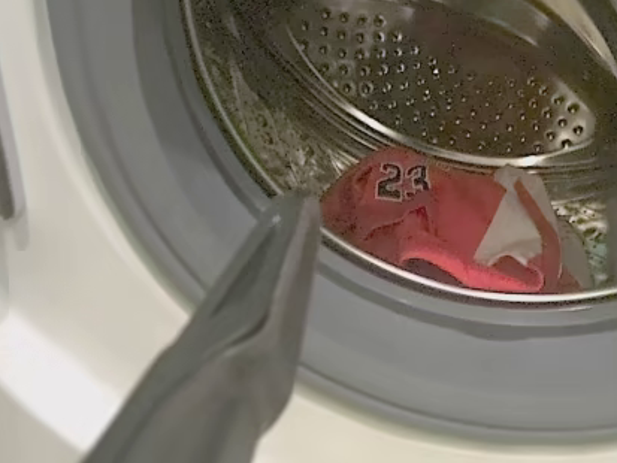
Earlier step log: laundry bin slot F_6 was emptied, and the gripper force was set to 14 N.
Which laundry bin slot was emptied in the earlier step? The laundry bin slot emptied was F_6.
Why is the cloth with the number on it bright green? It isn't green; it's red.
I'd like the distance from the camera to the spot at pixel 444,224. 0.444 meters
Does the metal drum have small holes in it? Yes, it does.
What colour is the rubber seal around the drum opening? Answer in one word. Grey
